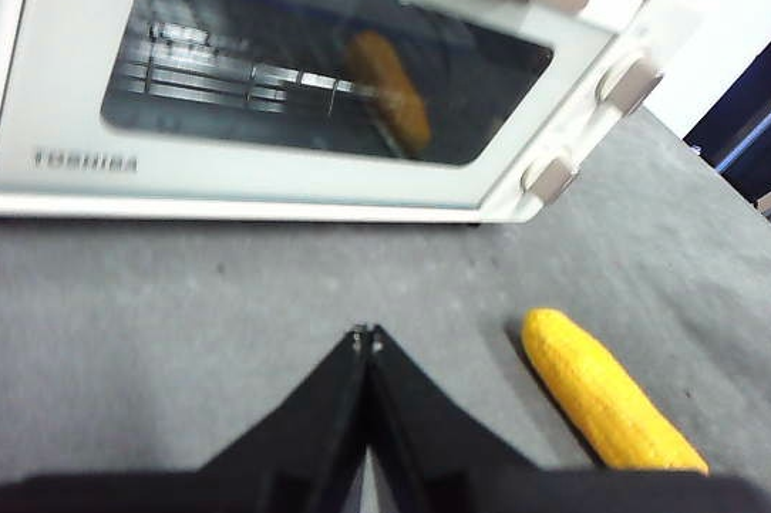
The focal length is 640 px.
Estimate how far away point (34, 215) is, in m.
0.302
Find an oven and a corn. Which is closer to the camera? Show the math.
Oven: pixel (73, 131), depth: about 25.2 cm
Corn: pixel (605, 394), depth: about 36.6 cm
Depths: 25.2 < 36.6
Closer to the camera: oven
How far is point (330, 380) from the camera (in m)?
0.104
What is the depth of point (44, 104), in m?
0.238
